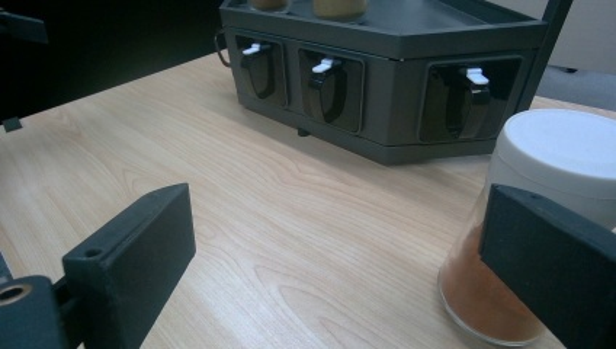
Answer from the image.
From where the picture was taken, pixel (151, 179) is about 345 mm away.
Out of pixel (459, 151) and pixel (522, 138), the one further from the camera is pixel (459, 151).
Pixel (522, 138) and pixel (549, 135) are 12 mm apart.
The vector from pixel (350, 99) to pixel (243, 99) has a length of 197 mm.
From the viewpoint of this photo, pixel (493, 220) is 92 mm away.
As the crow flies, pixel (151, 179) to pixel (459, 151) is 327 mm.
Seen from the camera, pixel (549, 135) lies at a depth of 133 mm.
